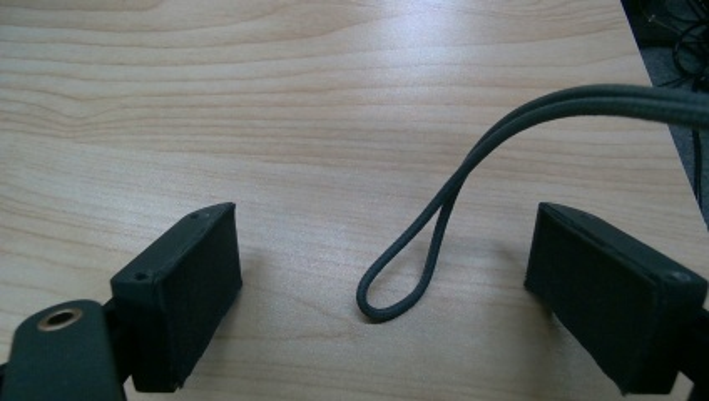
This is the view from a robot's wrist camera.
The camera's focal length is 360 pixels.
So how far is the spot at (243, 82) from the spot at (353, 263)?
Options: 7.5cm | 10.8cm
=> 7.5cm
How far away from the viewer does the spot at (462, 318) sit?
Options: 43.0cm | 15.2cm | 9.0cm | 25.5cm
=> 9.0cm
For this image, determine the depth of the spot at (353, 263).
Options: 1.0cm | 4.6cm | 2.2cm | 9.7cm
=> 9.7cm
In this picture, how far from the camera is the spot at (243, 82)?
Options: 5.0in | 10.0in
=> 5.0in
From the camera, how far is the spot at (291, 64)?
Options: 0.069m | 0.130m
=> 0.130m
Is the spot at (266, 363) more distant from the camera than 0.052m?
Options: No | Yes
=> Yes
